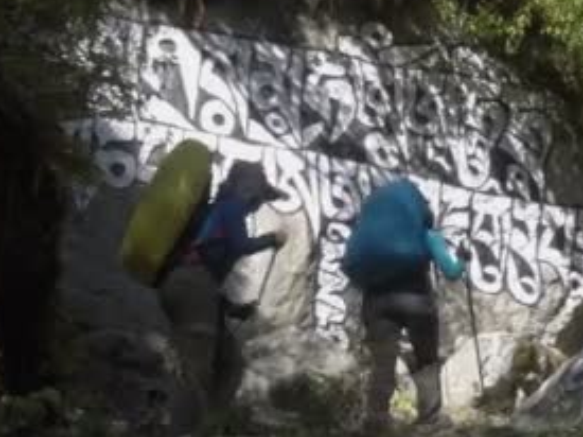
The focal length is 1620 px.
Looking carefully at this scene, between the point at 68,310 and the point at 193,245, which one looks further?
the point at 68,310

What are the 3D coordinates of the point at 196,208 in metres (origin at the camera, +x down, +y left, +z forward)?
(-0.05, 0.48, 8.13)

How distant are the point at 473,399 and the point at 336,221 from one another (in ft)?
6.15

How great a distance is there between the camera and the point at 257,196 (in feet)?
27.6

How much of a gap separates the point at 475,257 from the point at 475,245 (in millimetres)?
102

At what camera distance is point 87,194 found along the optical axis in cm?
1169

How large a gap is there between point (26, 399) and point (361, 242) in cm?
194

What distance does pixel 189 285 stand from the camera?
828cm

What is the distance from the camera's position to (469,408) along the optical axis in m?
11.0

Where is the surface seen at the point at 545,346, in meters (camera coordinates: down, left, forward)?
(0.96, -1.90, 11.99)

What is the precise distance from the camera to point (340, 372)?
33.3 feet

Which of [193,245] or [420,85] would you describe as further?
[420,85]

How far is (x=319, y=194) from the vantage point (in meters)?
12.3

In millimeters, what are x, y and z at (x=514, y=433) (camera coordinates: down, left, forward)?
(879, -909, 6567)

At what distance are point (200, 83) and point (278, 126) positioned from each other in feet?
2.23

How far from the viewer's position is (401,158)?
12.7 meters

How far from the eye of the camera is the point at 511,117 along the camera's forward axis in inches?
511

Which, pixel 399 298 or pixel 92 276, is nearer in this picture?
pixel 399 298

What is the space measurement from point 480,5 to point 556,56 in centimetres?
72

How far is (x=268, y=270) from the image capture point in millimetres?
11947

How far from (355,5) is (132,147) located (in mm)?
2257
